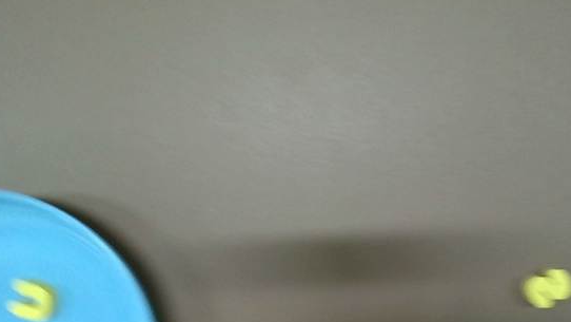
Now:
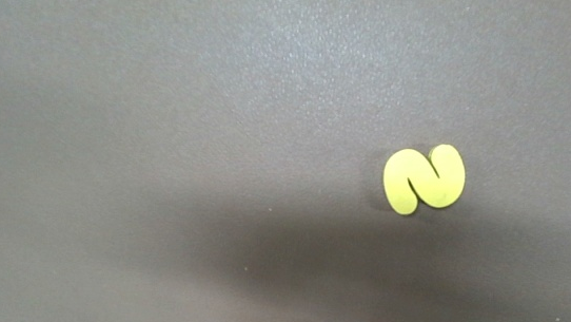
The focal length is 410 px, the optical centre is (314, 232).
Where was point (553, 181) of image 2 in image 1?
out of view
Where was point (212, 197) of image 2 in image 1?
out of view
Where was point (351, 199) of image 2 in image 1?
[512, 306]
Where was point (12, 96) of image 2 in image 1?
[320, 310]
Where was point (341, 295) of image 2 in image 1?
out of view
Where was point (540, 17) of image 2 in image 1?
out of view
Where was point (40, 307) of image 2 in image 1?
out of view
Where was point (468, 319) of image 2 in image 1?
out of view
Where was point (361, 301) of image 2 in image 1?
out of view
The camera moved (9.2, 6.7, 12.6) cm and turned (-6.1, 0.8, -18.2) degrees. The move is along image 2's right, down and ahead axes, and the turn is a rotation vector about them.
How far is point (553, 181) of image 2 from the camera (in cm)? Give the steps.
In image 1: out of view, so can't triangulate
Depth ≈ 13.0 cm
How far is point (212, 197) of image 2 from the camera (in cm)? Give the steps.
In image 1: out of view, so can't triangulate
Depth ≈ 14.0 cm
